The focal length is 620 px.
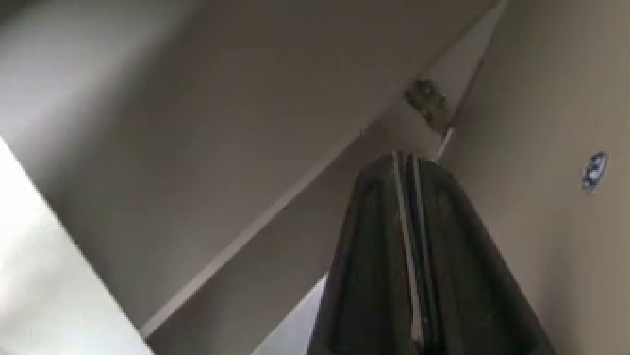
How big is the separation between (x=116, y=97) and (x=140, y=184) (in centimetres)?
6.6

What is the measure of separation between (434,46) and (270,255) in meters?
0.328

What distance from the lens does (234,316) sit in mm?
681

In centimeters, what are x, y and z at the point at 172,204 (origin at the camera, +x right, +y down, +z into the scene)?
(-9.0, 1.8, 40.0)

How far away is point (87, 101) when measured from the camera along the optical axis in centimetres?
41.7

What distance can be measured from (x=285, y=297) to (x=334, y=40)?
12.84 inches

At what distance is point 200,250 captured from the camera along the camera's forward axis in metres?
0.394

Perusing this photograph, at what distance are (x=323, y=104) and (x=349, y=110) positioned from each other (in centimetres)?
2.0

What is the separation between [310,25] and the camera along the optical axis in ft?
1.603

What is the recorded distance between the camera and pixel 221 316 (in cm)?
67.6

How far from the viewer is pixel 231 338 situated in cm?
67.0

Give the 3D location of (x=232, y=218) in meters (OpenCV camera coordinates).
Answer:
(-0.053, 0.027, 0.408)

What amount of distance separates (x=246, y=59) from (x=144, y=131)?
9.4cm

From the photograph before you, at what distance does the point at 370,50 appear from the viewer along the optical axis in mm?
491

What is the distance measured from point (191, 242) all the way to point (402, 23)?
25.4 centimetres

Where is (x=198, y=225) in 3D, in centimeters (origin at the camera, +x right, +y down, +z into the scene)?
(-7.3, 3.1, 40.0)

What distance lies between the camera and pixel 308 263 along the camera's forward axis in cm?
71.7

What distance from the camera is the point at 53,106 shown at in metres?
0.409
